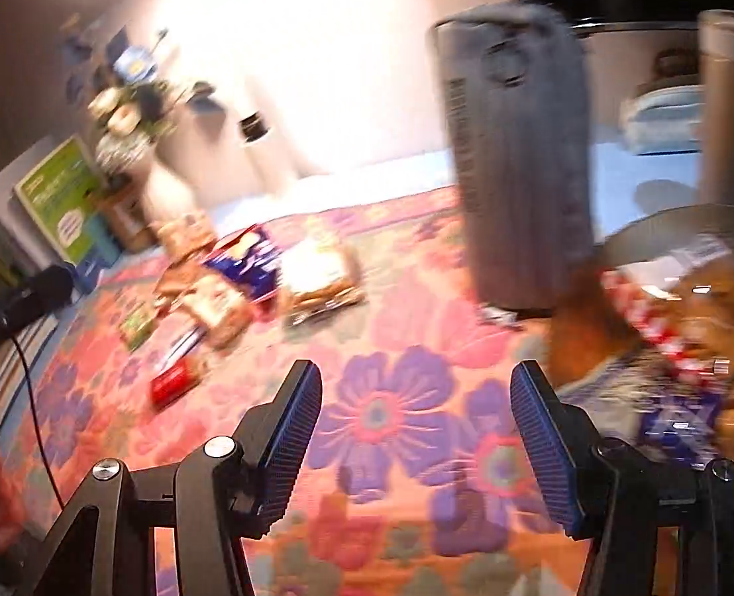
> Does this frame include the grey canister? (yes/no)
yes
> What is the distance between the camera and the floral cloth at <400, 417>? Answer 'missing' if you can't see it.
26.8 centimetres
